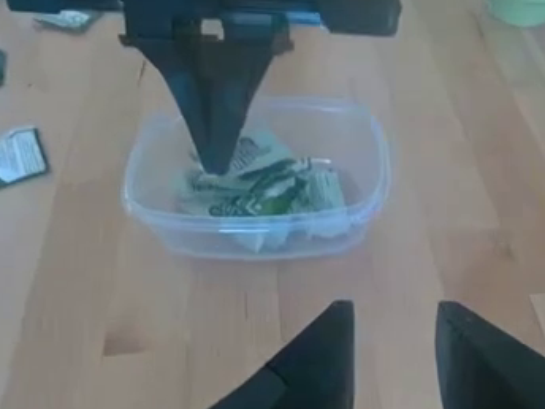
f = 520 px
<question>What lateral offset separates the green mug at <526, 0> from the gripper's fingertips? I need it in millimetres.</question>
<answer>142 to the right</answer>
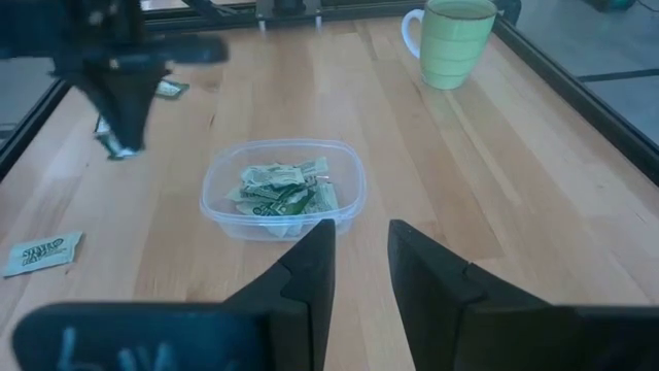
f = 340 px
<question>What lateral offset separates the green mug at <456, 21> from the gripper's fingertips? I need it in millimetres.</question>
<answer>142 to the right</answer>
